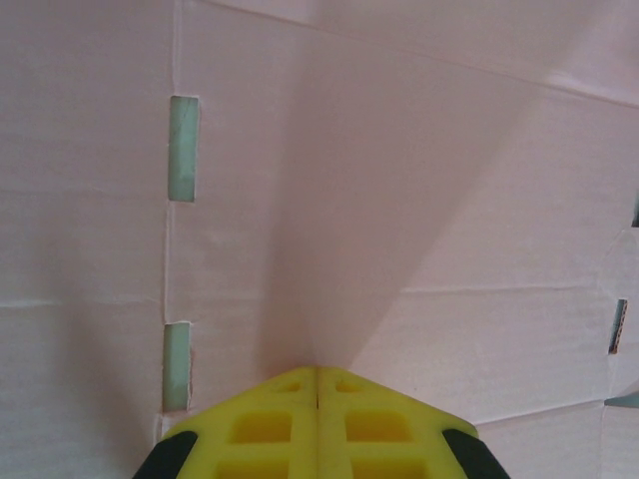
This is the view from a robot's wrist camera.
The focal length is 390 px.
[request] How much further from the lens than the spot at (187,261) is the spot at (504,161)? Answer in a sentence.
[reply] The spot at (504,161) is 2.7 cm farther back.
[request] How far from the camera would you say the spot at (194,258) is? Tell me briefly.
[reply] Close to 8.0 cm.
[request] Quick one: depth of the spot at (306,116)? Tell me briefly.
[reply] Roughly 8.4 cm.
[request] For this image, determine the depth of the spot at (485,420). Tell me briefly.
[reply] About 12.0 cm.
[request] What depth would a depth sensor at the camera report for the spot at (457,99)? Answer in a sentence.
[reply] It's 9.8 cm away.
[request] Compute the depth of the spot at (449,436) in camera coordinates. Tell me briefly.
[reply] Around 6.1 cm.
